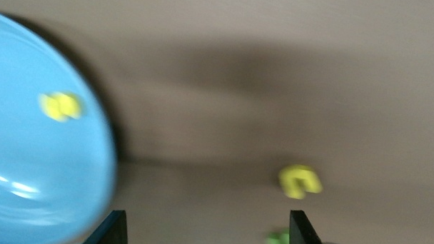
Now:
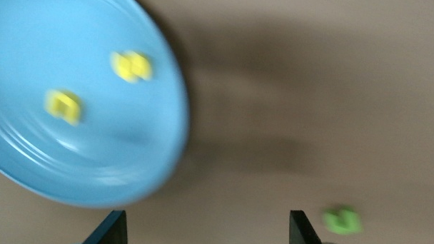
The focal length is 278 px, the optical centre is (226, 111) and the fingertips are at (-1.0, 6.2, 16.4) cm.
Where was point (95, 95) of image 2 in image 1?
[27, 137]
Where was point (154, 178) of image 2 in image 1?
[88, 215]
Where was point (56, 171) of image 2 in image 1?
[2, 217]
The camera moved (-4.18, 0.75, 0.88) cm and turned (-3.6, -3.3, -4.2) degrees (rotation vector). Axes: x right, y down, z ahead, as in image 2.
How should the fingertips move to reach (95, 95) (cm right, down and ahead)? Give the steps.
Same point in image 1: (27, 137)
Lens distortion: small
Without the rotation = (27, 137) rotated by (3.6, 3.3, 4.2) degrees = (50, 105)
Disparity in x = 50 - 95 = -45 px
Pixels from centre = 50 - 226 = -176 px
Depth = (focal length · move right - pixels from centre · move ahead) / disparity = (278 · (-4.18) - (-176) · 0.88) / (-45) = (-1162.04 - (-154.88)) / (-45) = -1007.16 / (-45) = 22.4 cm
Right of the camera = (x - centre x) · depth / focal length = (95 - 226) · 22.4 / 278 = -10.6 cm
Down from the camera = (y - centre y) · depth / focal length = (95 - 111) · 22.4 / 278 = -1.3 cm
Offset = (right, down, depth) - fingertips = (-10.6, -1.3, 22.4) - (-1.0, 6.2, 16.4) = (-9.6, -7.5, 6.0) cm
Between the fingers? no
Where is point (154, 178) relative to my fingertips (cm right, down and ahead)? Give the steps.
Same point in image 1: (88, 215)
Lens distortion: small
Without the rotation = (88, 215) rotated by (3.6, 3.3, 4.2) degrees = (104, 184)
Disparity in x = 104 - 154 = -50 px
Pixels from centre = 104 - 226 = -122 px
Depth = (focal length · move right - pixels from centre · move ahead) / disparity = (278 · (-4.18) - (-122) · 0.88) / (-50) = (-1162.04 - (-107.36)) / (-50) = -1054.68 / (-50) = 21.1 cm
Right of the camera = (x - centre x) · depth / focal length = (154 - 226) · 21.1 / 278 = -5.5 cm
Down from the camera = (y - centre y) · depth / focal length = (178 - 111) · 21.1 / 278 = 5.1 cm
Offset = (right, down, depth) - fingertips = (-5.5, 5.1, 21.1) - (-1.0, 6.2, 16.4) = (-4.5, -1.1, 4.7) cm
Between the fingers? no
